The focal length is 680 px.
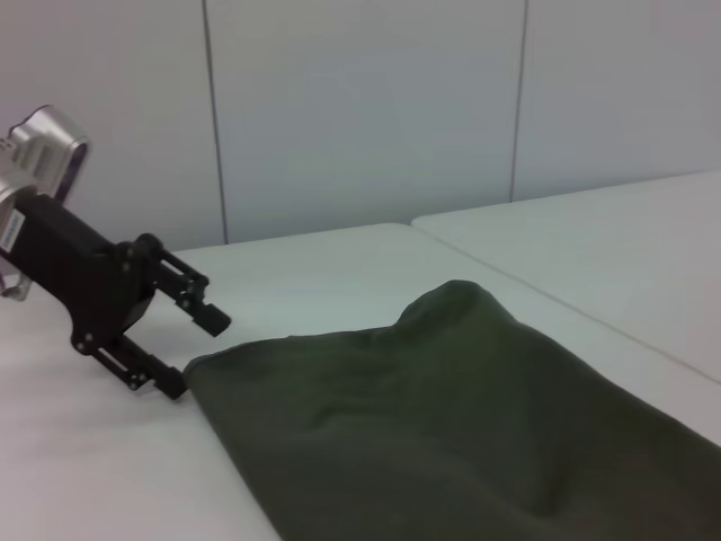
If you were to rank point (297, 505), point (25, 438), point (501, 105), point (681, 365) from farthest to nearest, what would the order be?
point (501, 105) → point (681, 365) → point (25, 438) → point (297, 505)

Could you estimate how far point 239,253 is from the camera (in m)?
0.736

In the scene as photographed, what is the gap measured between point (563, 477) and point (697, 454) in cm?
8.6

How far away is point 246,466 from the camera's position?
374mm

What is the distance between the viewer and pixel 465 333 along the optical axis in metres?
0.503

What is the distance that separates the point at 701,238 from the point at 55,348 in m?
0.667

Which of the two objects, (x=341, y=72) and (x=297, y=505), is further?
(x=341, y=72)

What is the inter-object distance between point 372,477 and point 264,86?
525 millimetres

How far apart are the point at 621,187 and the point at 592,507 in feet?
2.460

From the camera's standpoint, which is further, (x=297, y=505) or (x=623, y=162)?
(x=623, y=162)

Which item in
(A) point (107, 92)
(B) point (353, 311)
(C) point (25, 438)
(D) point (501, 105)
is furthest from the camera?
(D) point (501, 105)

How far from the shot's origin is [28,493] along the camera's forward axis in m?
0.367

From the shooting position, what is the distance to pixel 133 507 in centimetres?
35.6

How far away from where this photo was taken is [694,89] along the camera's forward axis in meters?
1.006

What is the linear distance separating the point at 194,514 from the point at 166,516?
0.046 ft

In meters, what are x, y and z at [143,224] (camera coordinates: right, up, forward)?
(-0.251, 0.053, 0.768)

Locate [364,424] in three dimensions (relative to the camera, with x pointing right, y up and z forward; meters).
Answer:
(-0.002, -0.091, 0.408)

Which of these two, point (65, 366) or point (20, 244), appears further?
point (65, 366)

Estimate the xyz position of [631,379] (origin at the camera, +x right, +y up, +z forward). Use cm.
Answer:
(18.1, -7.4, 47.1)

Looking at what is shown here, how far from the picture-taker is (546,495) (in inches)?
13.76

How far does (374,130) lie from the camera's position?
83.7 cm

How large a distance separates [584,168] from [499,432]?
26.51 inches

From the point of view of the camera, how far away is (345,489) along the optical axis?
357 millimetres
